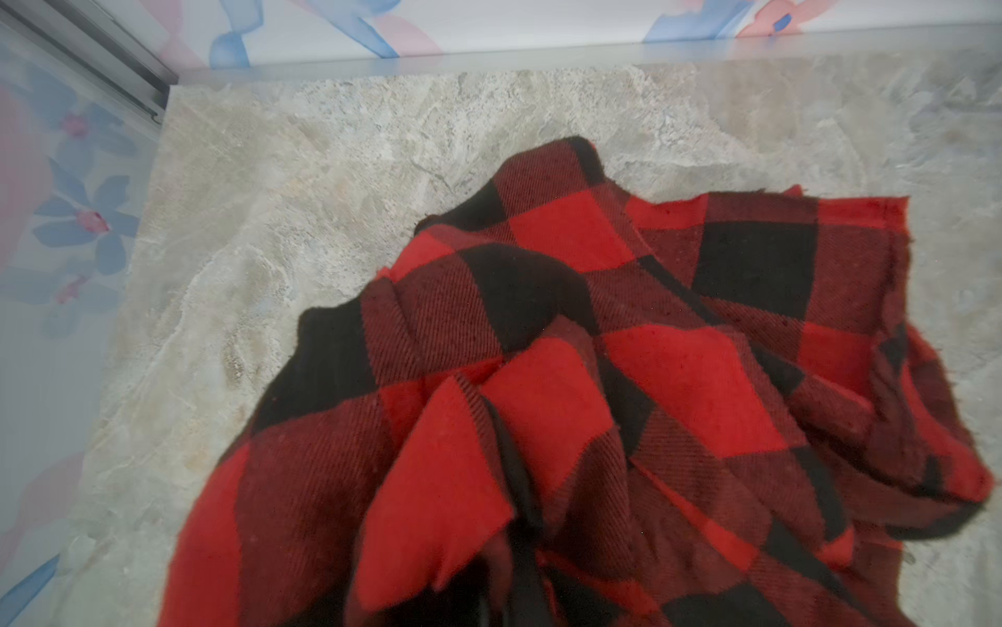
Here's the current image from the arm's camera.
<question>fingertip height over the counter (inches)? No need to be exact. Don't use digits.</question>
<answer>Three inches.</answer>
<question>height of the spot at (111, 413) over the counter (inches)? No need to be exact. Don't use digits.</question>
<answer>Zero inches.</answer>
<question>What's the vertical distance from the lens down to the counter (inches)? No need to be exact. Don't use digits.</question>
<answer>Seven inches.</answer>
